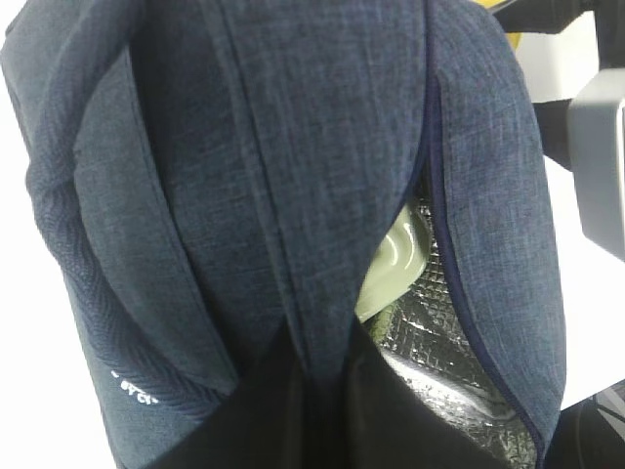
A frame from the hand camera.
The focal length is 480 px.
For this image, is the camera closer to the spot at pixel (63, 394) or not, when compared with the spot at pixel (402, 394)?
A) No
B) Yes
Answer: A
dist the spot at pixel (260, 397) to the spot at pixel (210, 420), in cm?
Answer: 0.9 centimeters.
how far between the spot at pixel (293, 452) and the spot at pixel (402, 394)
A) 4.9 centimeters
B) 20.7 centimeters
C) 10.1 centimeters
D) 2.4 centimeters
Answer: D
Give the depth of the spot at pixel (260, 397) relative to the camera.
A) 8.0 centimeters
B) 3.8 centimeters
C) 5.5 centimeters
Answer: A
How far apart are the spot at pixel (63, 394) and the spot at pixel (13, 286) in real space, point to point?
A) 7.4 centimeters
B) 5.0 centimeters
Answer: A
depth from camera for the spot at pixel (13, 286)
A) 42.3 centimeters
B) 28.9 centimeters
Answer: B
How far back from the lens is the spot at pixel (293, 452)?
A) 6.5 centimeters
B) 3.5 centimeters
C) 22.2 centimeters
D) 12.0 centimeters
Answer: A
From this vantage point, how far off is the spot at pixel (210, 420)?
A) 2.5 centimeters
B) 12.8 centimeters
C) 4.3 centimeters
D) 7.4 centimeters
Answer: D
